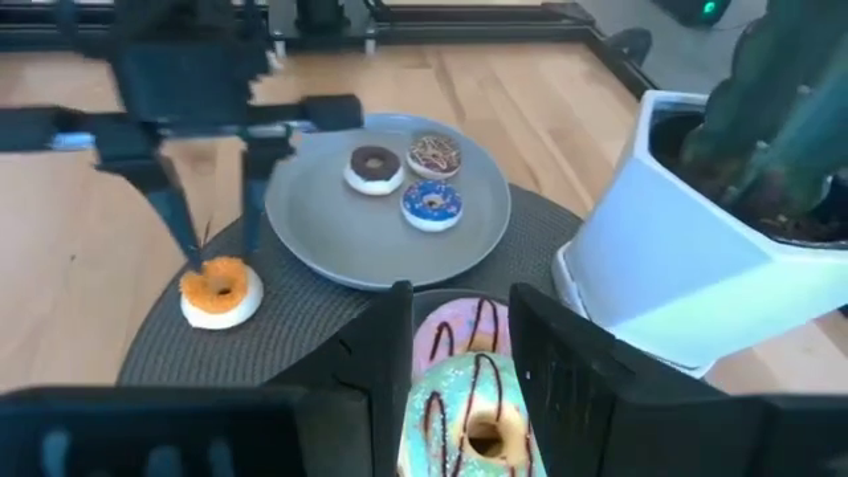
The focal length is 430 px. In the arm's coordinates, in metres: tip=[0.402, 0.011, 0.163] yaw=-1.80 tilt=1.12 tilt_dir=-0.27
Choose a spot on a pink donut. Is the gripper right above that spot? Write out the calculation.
Pink donut: at (467, 326)
Spot straight below the gripper: (428, 450)
Gap right in the image ≈ 0.026 m
Gap up in the image ≈ 0.080 m
Image right, in the arm's axes = (cos(yaw), sin(yaw)) = (cos(-1.80), sin(-1.80)) = (-0.227, -0.974)
Image up, in the arm's axes = (-sin(yaw), cos(yaw)) = (0.974, -0.227)
Move = gap right × image right + gap up × image up = 0.026 × (-0.227, -0.974) + 0.080 × (0.974, -0.227) = (0.072, -0.043) m
New position = tip + move = (0.402, 0.011) + (0.072, -0.043) = (0.474, -0.032) m
Distance to move = √(0.072² + (-0.043)²) = 0.084 m
Lined up (within 0.02 m)? 0.084 ≥ 0.02, so no
